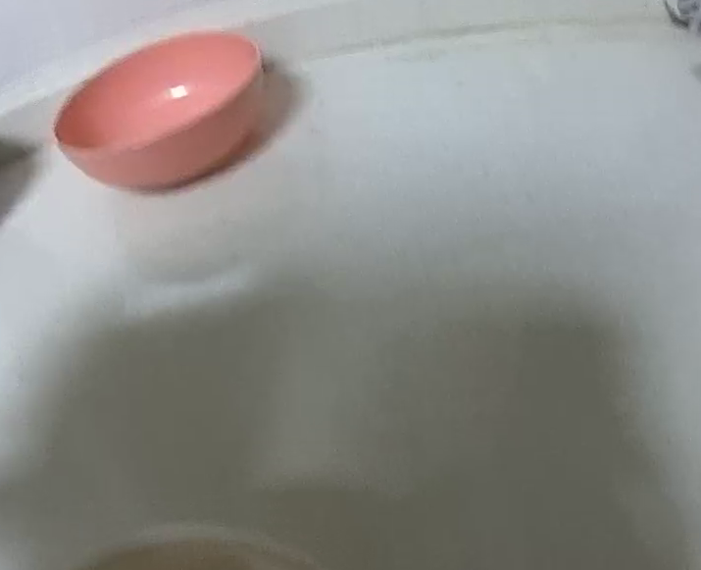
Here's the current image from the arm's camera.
the surface at (137, 56) distance from lens:
0.355 m
the surface at (595, 513) → the surface at (207, 505) length:
0.141 m
the surface at (595, 513) observed depth:
0.185 m
